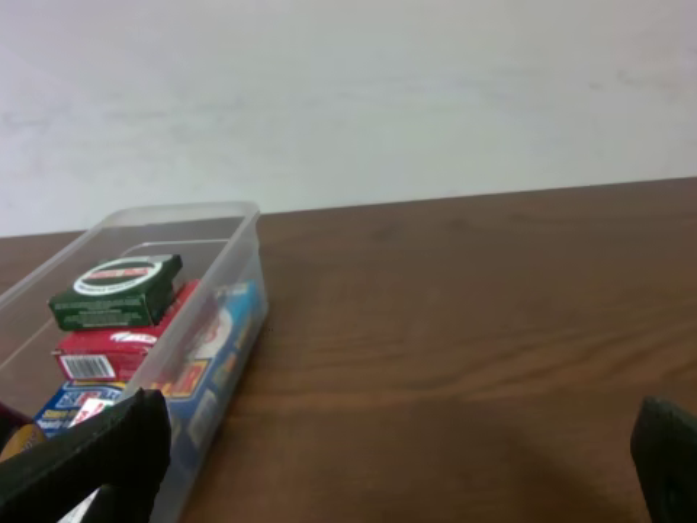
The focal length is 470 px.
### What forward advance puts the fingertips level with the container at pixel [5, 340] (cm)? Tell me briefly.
Something like 16.2 centimeters.

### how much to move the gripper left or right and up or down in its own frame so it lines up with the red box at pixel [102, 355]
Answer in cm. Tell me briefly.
You'd move 19.2 centimeters left and 10.9 centimeters down.

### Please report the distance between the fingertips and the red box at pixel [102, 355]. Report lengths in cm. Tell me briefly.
My estimate: 28.1 centimeters.

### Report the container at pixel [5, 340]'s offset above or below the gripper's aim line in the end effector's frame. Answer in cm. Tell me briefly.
You'd move 9.0 centimeters down.

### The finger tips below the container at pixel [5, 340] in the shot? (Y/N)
Y.

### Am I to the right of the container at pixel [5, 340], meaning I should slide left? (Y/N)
Y

